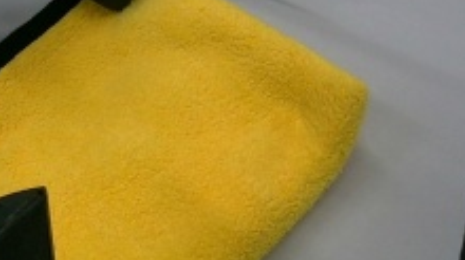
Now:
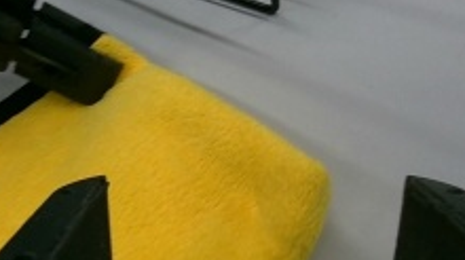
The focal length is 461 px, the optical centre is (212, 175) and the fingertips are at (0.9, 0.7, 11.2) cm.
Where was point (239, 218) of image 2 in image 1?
[286, 128]
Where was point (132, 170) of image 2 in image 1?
[184, 86]
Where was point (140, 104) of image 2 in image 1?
[185, 21]
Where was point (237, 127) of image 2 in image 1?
[287, 49]
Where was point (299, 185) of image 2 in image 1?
[344, 99]
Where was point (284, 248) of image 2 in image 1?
[326, 152]
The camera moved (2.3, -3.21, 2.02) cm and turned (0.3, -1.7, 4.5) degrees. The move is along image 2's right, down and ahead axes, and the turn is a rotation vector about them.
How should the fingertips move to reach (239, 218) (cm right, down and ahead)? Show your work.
In image 1: (286, 128)
Lens distortion: small
Without the rotation = (286, 128) rotated by (-0.3, 1.7, -4.5) degrees = (296, 124)
Parallax in y = 124 − 218 = -94 px
Pixels from centre = 124 − 175 = -51 px
Depth = (focal length × move down − pixels from centre × move ahead) ÷ parallax = (461 × (-3.21) − (-51) × 2.02) ÷ (-94) = (-1479.81 − (-103.02)) ÷ (-94) = -1376.79 ÷ (-94) = 14.6 cm
Right of the camera = (x − centre x) × depth ÷ focal length = (239 − 212) × 14.6 ÷ 461 = 0.9 cm
Down from the camera = (y − centre y) × depth ÷ focal length = (218 − 175) × 14.6 ÷ 461 = 1.4 cm
From the fingertips = (right, down, depth) − fingertips = (0.9, 1.4, 14.6) − (0.9, 0.7, 11.2) = (0.0, 0.7, 3.4) cm
Would the fingertips close on that exact spot? no
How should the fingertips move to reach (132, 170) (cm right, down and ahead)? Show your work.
In image 1: (184, 86)
Lens distortion: small
Without the rotation = (184, 86) rotated by (-0.3, 1.7, -4.5) degrees = (191, 91)
Parallax in y = 91 − 170 = -79 px
Pixels from centre = 91 − 175 = -84 px
Depth = (focal length × move down − pixels from centre × move ahead) ÷ parallax = (461 × (-3.21) − (-84) × 2.02) ÷ (-79) = (-1479.81 − (-169.68)) ÷ (-79) = -1310.13 ÷ (-79) = 16.6 cm
Right of the camera = (x − centre x) × depth ÷ focal length = (132 − 212) × 16.6 ÷ 461 = -2.9 cm
Down from the camera = (y − centre y) × depth ÷ focal length = (170 − 175) × 16.6 ÷ 461 = -0.2 cm
From the fingertips = (right, down, depth) − fingertips = (-2.9, -0.2, 16.6) − (0.9, 0.7, 11.2) = (-3.8, -0.9, 5.4) cm
Would the fingertips close on that exact spot? no
